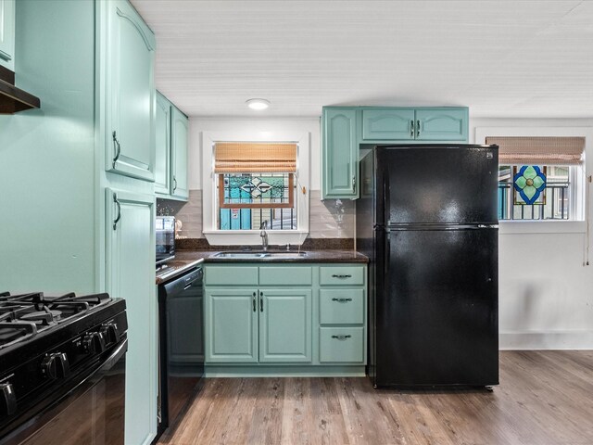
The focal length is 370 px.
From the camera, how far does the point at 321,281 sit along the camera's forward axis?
2785 millimetres

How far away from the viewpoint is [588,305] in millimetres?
3465

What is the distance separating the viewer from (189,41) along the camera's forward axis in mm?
1958

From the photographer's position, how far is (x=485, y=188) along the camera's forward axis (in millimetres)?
2551

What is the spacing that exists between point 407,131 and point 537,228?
1.59 meters

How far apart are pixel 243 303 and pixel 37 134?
5.82 feet

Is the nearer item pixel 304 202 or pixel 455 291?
pixel 455 291

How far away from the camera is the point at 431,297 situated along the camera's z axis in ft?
8.32

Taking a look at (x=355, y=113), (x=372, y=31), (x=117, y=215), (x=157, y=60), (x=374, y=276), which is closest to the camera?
(x=117, y=215)

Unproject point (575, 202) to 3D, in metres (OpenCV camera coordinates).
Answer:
(2.64, -0.19, 3.52)

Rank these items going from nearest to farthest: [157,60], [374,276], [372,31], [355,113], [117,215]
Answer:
[117,215]
[372,31]
[157,60]
[374,276]
[355,113]

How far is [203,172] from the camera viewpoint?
3.43 metres

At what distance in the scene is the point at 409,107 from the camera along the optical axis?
121 inches

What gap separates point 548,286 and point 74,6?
13.2 feet

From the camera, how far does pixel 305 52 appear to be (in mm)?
2080

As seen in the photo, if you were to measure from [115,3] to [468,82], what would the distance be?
2.19m

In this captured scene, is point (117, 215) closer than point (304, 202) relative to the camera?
Yes

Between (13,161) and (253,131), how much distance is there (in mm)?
2259

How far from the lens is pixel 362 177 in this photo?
9.84ft

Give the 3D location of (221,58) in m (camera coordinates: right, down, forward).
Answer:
(-0.43, -0.95, 2.17)

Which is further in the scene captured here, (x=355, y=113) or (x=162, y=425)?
(x=355, y=113)

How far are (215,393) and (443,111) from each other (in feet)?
9.17

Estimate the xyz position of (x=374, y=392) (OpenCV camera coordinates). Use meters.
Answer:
(0.54, 1.17, 2.57)
